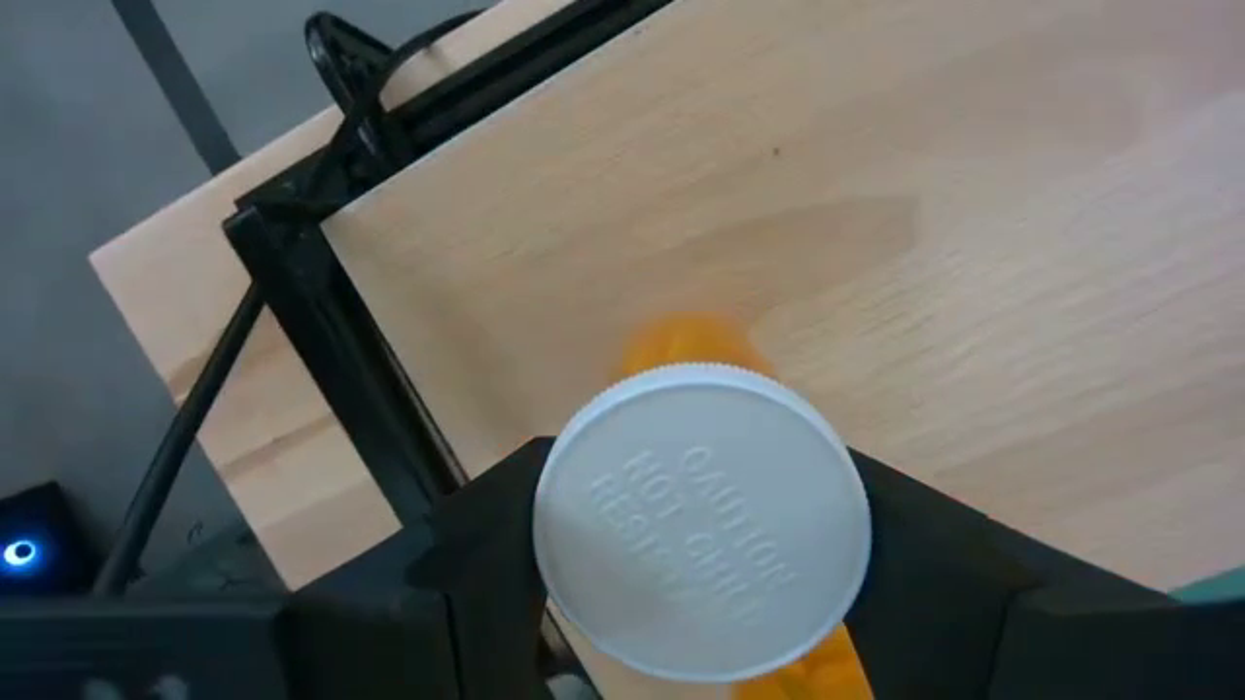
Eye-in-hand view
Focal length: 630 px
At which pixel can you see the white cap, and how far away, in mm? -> [703, 525], 82mm
